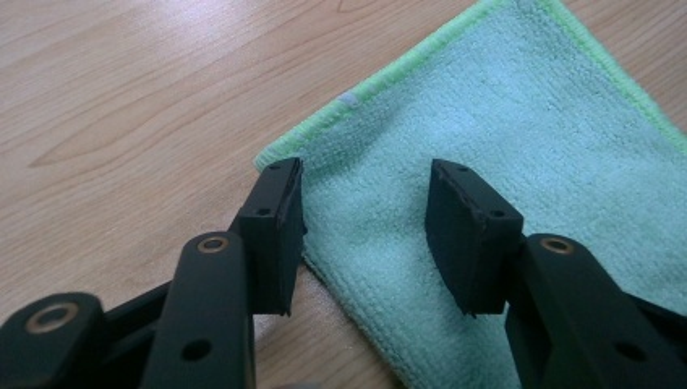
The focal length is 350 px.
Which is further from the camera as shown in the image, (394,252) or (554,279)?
(394,252)

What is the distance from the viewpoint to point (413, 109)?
11.5cm

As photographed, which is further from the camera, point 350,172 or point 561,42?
point 561,42

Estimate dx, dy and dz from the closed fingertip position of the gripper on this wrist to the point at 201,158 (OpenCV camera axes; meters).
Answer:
(-0.058, -0.014, 0.008)

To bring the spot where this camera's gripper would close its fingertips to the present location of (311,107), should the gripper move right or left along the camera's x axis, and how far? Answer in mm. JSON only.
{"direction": "left", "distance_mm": 21}

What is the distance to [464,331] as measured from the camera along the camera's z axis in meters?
0.089

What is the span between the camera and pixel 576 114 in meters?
0.117

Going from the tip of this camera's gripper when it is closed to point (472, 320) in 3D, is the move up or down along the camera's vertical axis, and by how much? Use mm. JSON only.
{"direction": "down", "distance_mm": 30}

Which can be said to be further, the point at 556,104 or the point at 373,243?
the point at 556,104

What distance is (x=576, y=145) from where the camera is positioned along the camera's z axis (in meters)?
0.111

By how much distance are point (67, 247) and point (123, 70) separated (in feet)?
0.225

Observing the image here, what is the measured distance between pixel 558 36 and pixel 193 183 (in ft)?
0.467

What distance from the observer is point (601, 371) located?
0.148ft

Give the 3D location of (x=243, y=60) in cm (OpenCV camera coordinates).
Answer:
(-3.9, -5.2, 13.6)

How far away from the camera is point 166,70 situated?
0.133 metres

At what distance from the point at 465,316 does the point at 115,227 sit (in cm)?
10.7

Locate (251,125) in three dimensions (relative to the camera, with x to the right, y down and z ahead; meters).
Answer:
(-0.033, -0.025, 0.125)

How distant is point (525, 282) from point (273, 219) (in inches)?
2.02

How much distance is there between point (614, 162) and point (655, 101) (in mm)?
47

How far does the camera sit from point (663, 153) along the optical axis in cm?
11.1

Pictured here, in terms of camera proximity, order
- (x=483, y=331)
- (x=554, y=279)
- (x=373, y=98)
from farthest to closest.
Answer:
(x=373, y=98)
(x=483, y=331)
(x=554, y=279)

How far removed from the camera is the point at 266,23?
144mm

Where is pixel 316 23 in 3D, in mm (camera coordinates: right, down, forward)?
(-11, -71, 145)

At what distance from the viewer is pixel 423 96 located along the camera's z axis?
117mm

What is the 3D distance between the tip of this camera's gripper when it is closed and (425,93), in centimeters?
4.1

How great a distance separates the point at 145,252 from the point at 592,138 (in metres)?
0.146

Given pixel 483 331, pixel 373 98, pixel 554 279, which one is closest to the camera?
pixel 554 279
